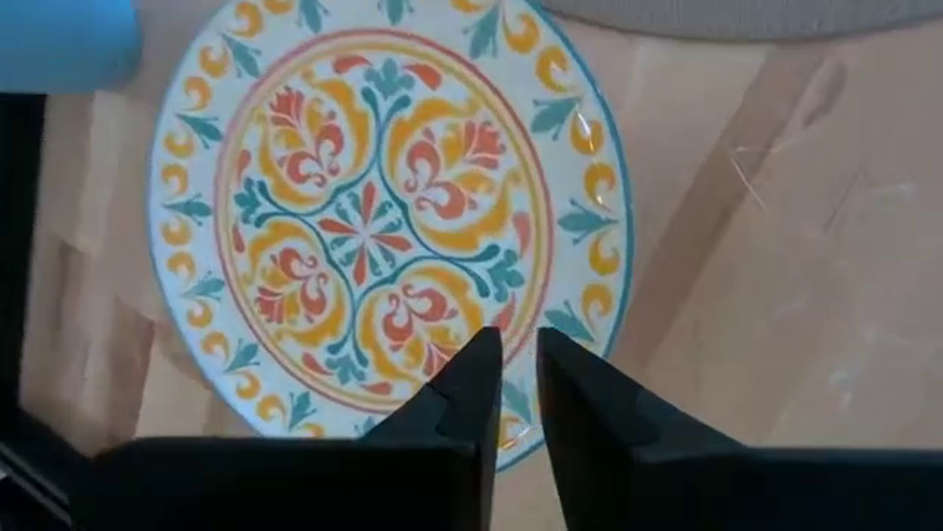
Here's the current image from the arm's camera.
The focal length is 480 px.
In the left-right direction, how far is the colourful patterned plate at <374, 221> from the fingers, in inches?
left by 2.0 inches
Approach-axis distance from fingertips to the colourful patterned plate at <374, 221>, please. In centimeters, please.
9.0 centimeters
